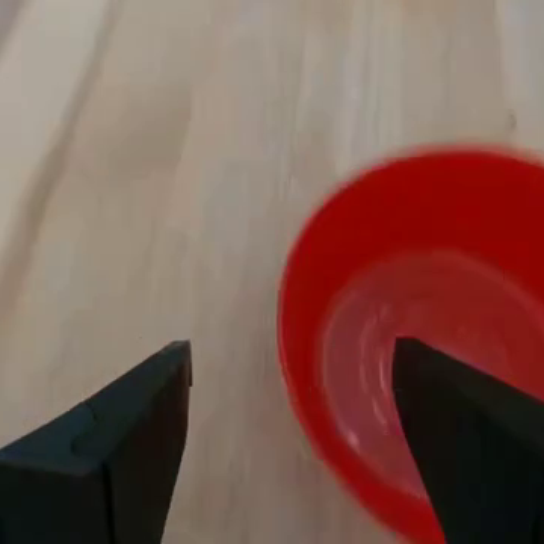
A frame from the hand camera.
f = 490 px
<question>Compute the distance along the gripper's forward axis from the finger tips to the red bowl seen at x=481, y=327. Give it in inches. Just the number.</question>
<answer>2.4</answer>
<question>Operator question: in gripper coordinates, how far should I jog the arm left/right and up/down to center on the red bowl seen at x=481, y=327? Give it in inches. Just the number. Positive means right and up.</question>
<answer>2.9, -0.9</answer>
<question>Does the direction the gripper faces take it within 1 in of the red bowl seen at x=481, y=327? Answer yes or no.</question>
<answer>No.</answer>
